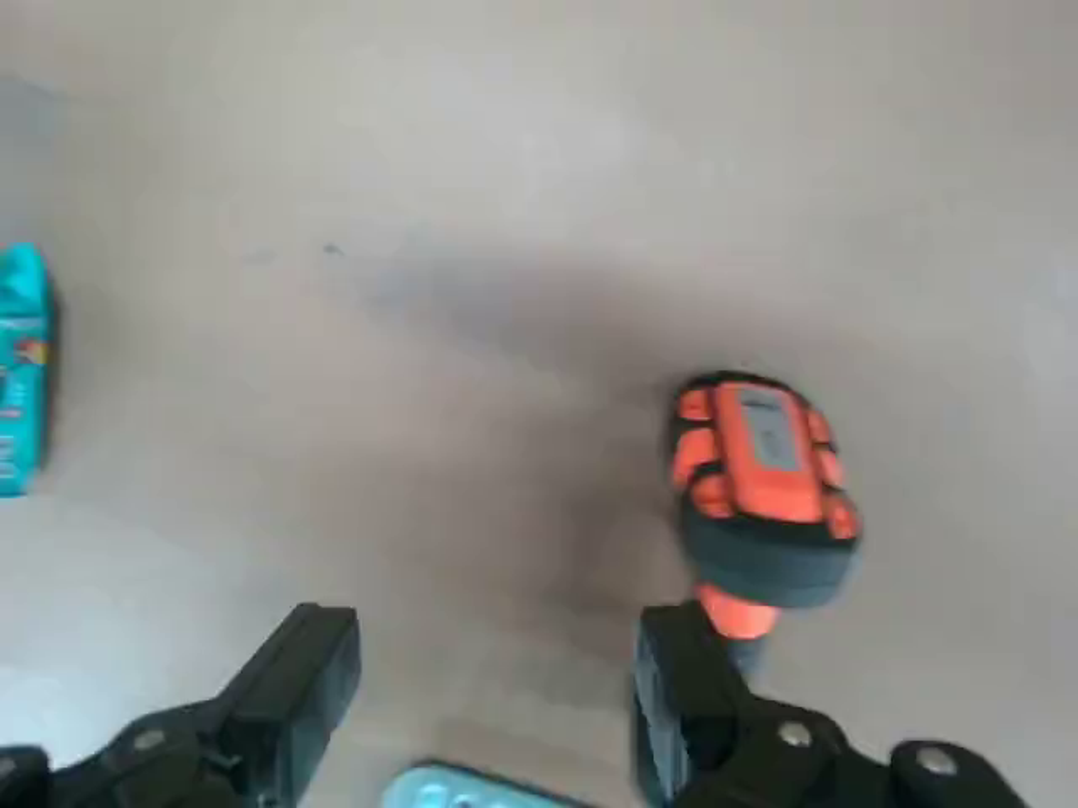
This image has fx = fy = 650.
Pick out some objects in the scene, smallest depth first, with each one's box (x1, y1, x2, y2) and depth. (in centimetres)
1. orange and black screwdriver: [667, 372, 861, 670]; 23.8 cm
2. light blue plastic object: [0, 244, 52, 497]; 30.2 cm

